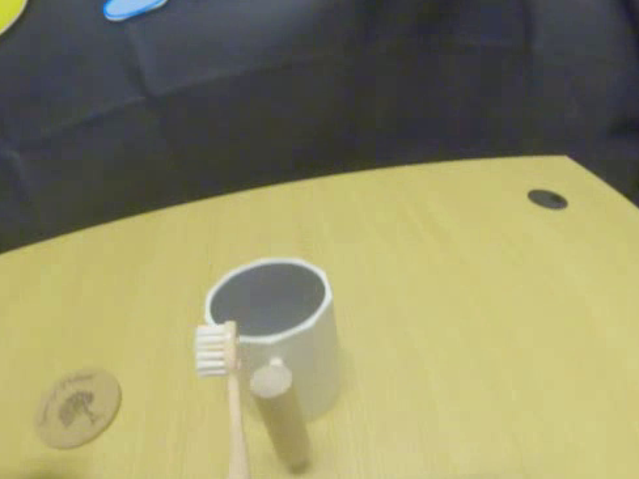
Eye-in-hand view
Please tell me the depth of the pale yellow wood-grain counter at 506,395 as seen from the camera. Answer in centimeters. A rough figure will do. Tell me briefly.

About 32 cm from the camera.

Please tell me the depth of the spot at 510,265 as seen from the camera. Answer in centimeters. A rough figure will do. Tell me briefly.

About 49 cm from the camera.

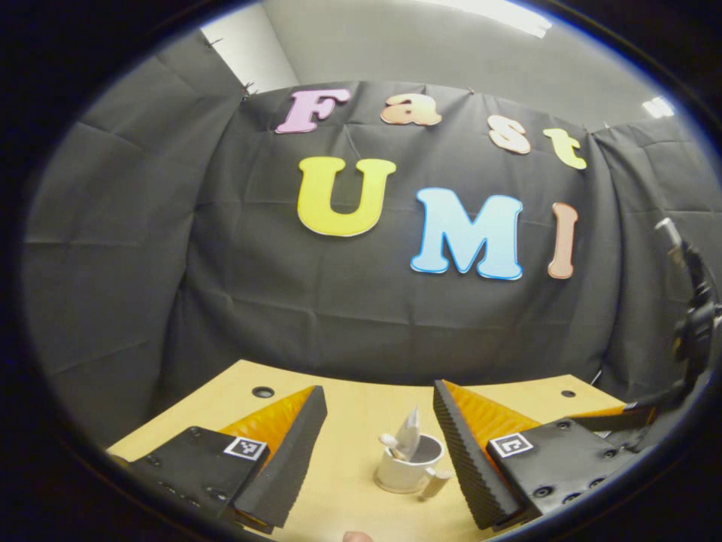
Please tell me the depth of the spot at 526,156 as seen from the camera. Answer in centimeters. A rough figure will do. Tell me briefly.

About 78 cm from the camera.

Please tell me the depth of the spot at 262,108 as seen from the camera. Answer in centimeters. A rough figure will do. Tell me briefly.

About 89 cm from the camera.

